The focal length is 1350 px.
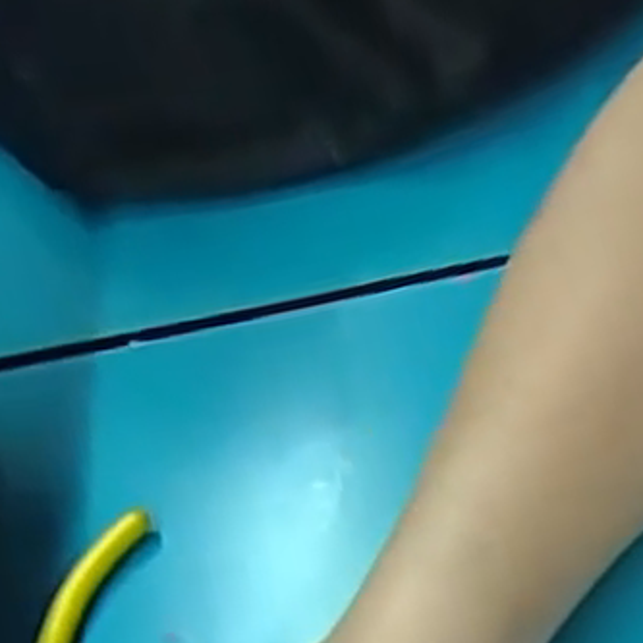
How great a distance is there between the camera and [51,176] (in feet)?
1.57

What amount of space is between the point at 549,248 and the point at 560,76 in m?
0.15

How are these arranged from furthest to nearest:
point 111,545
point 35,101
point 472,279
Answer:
point 35,101 > point 472,279 > point 111,545

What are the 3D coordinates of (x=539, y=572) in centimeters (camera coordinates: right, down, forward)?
(4.9, 5.7, 30.0)

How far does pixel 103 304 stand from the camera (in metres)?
0.50

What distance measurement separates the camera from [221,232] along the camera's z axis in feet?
1.56

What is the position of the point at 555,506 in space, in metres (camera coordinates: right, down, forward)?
(0.054, 0.043, 0.306)

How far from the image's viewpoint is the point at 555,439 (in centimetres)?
30.6

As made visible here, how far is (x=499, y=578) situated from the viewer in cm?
29.2

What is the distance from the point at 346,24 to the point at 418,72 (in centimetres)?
2.8

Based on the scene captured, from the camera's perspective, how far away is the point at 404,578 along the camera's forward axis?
29.0 cm

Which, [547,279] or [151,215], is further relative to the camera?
[151,215]

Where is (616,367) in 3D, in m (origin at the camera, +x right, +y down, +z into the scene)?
(0.069, 0.011, 0.311)

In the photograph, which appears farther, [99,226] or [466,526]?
[99,226]

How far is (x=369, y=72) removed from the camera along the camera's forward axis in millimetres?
446

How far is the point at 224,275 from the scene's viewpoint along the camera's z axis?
0.49 metres

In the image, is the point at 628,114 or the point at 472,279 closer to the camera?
the point at 628,114

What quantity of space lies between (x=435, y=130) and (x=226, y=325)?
0.10m

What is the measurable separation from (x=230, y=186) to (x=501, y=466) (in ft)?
0.64

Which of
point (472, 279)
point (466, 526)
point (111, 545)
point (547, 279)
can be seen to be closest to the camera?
point (466, 526)

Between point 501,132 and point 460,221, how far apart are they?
0.118ft

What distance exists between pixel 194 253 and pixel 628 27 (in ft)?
0.56

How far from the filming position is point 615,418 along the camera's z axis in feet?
1.03
